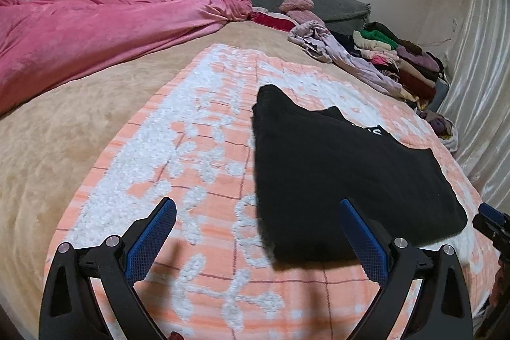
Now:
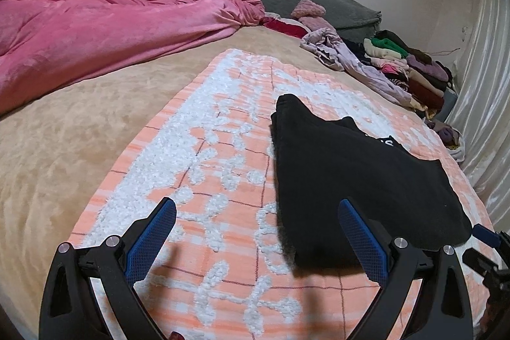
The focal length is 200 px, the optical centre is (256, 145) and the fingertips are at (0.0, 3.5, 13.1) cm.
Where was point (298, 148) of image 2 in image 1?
[279, 138]
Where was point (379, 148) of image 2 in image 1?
[367, 137]
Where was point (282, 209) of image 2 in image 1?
[263, 201]
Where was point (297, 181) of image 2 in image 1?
[277, 171]
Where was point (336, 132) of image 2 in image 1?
[321, 122]
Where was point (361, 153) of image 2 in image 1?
[348, 143]
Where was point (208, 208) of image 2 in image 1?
[185, 201]
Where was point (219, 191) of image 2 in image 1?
[197, 183]
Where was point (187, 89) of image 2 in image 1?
[169, 84]
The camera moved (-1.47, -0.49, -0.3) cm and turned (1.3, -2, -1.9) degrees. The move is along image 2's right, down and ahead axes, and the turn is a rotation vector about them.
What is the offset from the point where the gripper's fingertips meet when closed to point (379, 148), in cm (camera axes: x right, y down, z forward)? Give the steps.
Match in image 1: (367, 137)
Lens distortion: too large to triangulate
Depth by eye: about 28.3 cm
Right of the camera: about 20.3 cm
Down from the camera: about 0.5 cm
Offset = (right, down, depth) - fingertips = (20.3, 0.5, 28.3) - (0.0, 3.5, 13.1) = (20.3, -3.0, 15.2) cm
Would closing now pinch that exact spot? no
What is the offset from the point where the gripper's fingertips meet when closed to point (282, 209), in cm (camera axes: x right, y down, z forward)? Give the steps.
Match in image 1: (263, 201)
Lens distortion: too large to triangulate
Depth by eye: about 16.4 cm
Right of the camera: about 2.3 cm
Down from the camera: about 5.5 cm
Offset = (right, down, depth) - fingertips = (2.3, 5.5, 16.4) - (0.0, 3.5, 13.1) = (2.3, 2.0, 3.3) cm
Would closing now pinch that exact spot? no
